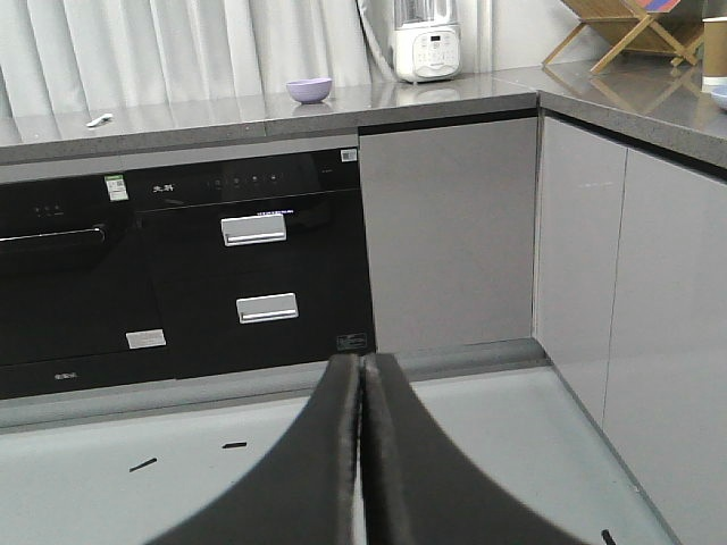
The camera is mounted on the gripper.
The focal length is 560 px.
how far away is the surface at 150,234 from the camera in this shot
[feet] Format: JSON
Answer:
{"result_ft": 4.9}
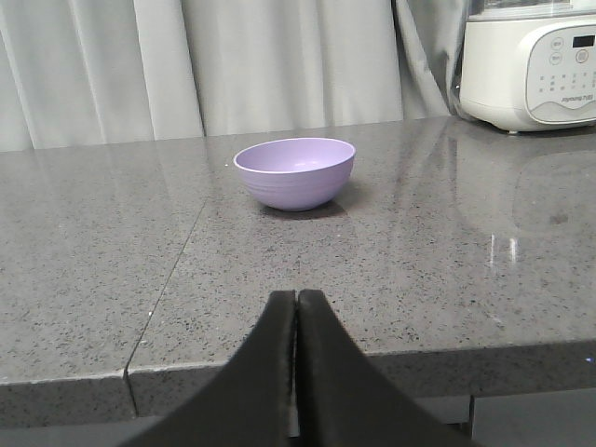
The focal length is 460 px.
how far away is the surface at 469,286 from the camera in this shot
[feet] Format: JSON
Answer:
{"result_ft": 1.1}
